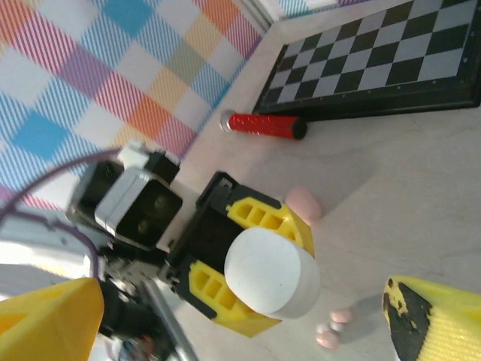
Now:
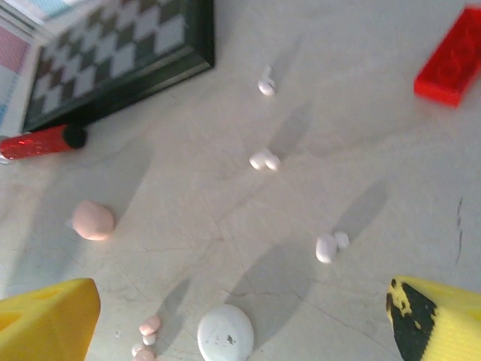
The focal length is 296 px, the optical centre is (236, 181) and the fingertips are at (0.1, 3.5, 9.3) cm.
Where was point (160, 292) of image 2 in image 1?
[356, 293]
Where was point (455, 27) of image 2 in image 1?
out of view
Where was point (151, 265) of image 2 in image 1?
[352, 265]
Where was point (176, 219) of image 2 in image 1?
[390, 236]
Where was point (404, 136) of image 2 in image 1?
out of view
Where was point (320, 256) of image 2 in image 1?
out of view
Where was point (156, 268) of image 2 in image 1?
[357, 270]
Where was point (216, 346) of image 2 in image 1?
out of view
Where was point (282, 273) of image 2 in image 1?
out of view
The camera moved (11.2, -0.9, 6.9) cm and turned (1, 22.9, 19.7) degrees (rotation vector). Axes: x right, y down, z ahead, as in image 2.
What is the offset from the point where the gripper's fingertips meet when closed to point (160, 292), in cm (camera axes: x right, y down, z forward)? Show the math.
Match in image 1: (356, 293)
Lens distortion: small
With the camera's turn undone = (356, 293) rotated by (-1, -22.9, -19.7) degrees = (262, 264)
Parallax in x = 262 − 160 = 102 px
Pixels from centre = 262 − 236 = 26 px
Depth = (focal length × move right − pixels from centre × move ahead) / parallax = (296 × 11.2 − 26 × 6.9) / 102 = (3315.2 − 179.4) / 102 = 3135.8 / 102 = 30.7 cm
Right of the camera ≈ -8.0 cm
Down from the camera ≈ 11.7 cm
From the fingertips = (right, down, depth) − fingertips = (-8.0, 11.7, 30.7) − (0.1, 3.5, 9.3) = (-8.1, 8.2, 21.4) cm
Between the fingers? no
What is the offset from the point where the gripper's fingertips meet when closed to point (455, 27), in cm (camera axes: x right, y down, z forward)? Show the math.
Match in image 1: out of view, so can't triangulate
Depth ≈ 20.6 cm
Right of the camera ≈ 15.4 cm
Down from the camera ≈ -10.8 cm
From the fingertips = (right, down, depth) − fingertips = (15.4, -10.8, 20.6) − (0.1, 3.5, 9.3) = (15.3, -14.3, 11.3) cm
Between the fingers? no
